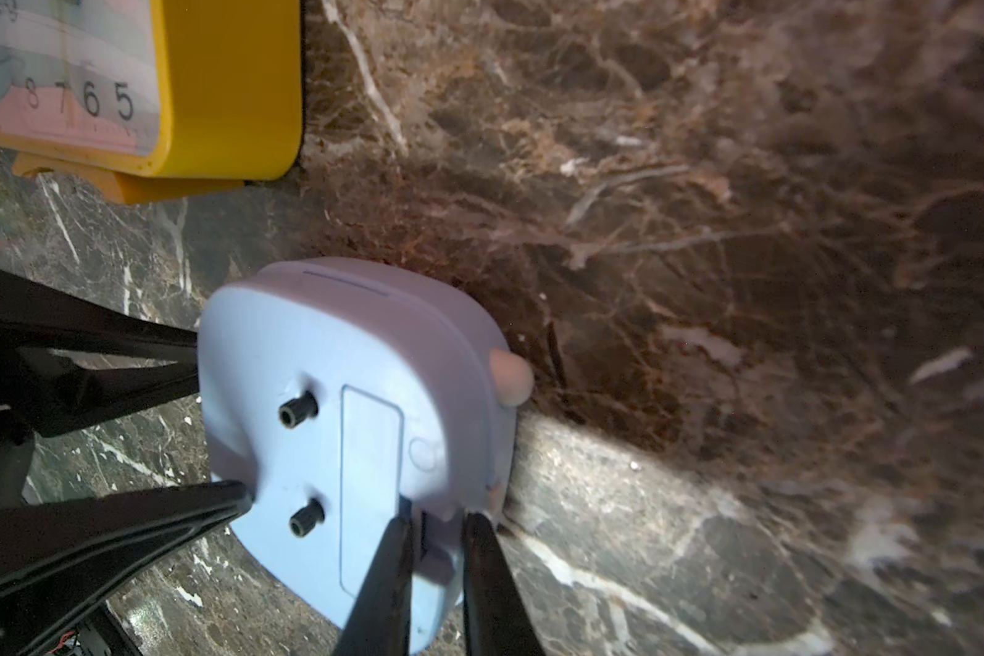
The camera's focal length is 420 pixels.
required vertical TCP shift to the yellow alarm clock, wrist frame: up: 96 millimeters
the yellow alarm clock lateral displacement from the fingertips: left: 93 millimeters
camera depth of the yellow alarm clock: 124 millimeters
